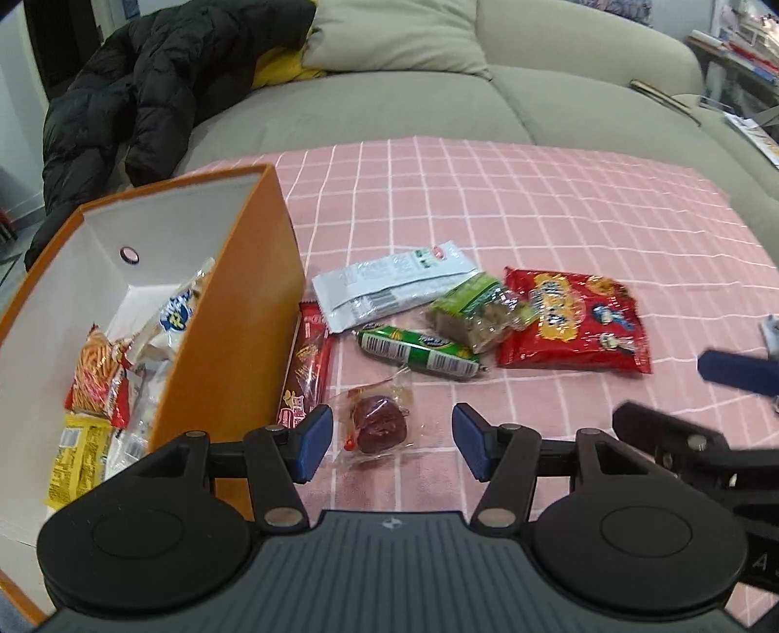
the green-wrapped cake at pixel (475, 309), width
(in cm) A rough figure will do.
6 centimeters

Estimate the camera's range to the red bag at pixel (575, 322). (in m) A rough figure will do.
0.24 meters

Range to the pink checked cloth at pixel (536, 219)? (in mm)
347 millimeters

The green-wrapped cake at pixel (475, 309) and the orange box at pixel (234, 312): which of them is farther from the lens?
The green-wrapped cake

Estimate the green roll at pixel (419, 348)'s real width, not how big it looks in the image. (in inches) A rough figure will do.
1 inch

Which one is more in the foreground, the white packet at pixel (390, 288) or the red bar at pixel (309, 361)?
The red bar

